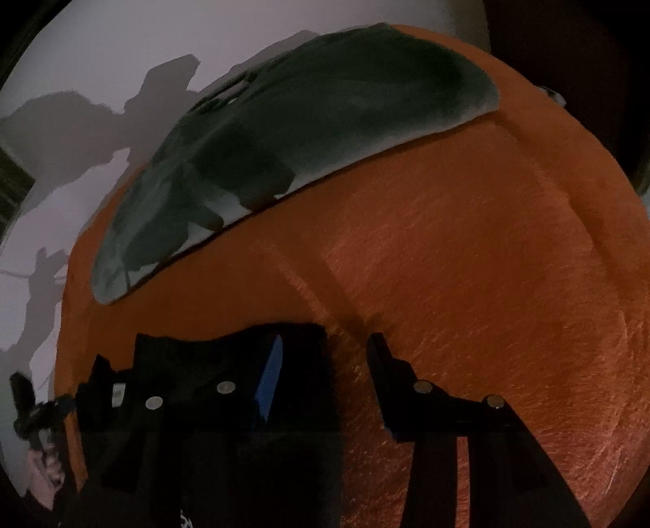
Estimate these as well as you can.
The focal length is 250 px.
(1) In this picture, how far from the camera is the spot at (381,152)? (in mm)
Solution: 203mm
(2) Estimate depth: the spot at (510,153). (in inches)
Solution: 6.0in
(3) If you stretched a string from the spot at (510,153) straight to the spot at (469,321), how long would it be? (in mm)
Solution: 153mm
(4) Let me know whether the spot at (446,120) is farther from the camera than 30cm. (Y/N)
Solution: N
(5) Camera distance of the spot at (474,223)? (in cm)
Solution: 14.7cm
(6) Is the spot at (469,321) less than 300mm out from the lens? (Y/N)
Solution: Y
